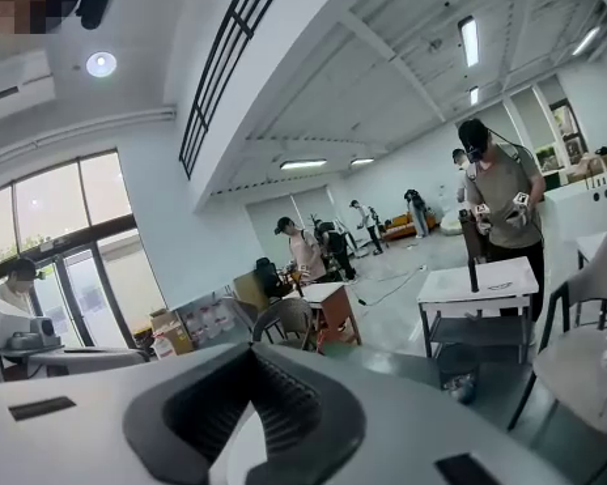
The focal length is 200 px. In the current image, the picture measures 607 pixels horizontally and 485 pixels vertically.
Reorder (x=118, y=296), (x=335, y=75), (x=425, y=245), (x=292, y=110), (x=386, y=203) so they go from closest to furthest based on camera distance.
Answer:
(x=335, y=75) → (x=292, y=110) → (x=118, y=296) → (x=425, y=245) → (x=386, y=203)

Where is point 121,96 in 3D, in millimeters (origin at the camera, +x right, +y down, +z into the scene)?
(-3372, -3021, 2287)

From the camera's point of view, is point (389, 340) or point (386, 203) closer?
point (389, 340)

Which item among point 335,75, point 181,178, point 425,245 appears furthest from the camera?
point 425,245

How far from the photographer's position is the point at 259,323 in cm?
151.3

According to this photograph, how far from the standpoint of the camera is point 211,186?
2.94 metres

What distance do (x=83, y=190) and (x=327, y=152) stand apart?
547.4 centimetres

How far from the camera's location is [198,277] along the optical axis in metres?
3.59

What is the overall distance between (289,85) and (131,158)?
12.311 feet

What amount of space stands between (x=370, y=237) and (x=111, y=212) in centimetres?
651.4

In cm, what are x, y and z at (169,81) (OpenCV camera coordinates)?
(-242.5, -326.4, 266.0)

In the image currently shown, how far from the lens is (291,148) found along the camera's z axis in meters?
3.13

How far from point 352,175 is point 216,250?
4.75 meters

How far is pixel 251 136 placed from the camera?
2.58 meters

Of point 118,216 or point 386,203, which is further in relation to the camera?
point 386,203

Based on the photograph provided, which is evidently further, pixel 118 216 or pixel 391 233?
pixel 391 233

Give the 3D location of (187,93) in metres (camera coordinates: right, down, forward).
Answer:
(-2.002, -2.869, 2.766)

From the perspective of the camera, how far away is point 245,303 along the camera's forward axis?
1.71m

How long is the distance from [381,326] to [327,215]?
431.7 cm

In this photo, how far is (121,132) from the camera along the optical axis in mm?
2922

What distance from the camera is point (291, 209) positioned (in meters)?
5.52

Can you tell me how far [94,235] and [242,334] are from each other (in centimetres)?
356.4

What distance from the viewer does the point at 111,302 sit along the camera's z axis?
2.57 metres
